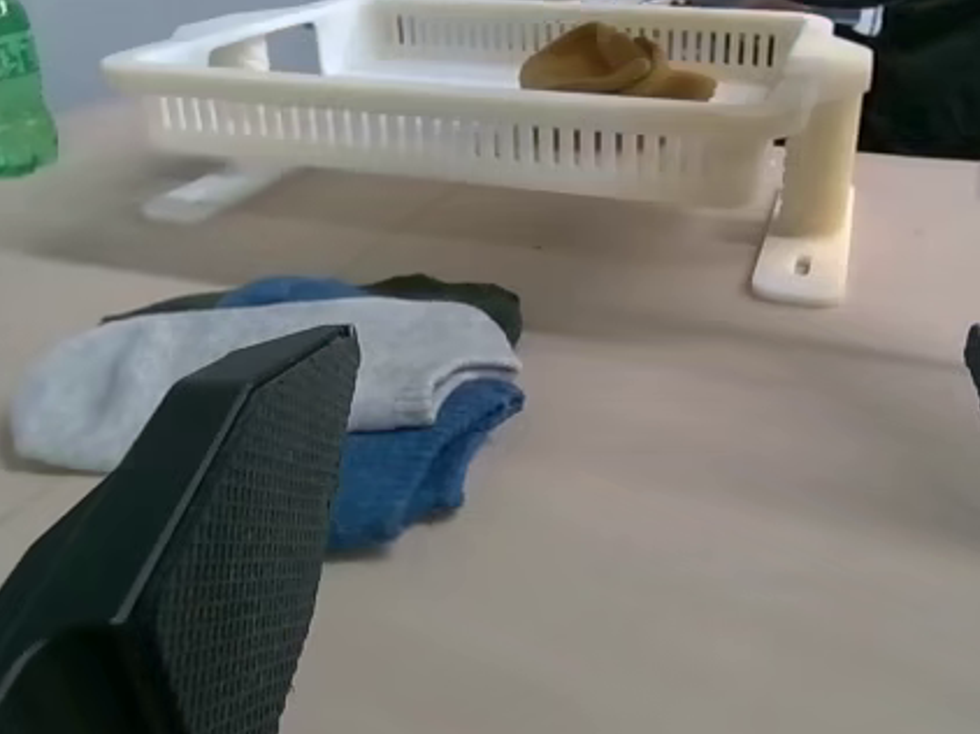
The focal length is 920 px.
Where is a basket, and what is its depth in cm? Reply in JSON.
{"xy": [465, 121], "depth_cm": 40.9}
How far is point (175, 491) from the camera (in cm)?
6.4
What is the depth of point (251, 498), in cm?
7.2
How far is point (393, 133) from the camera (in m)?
0.425
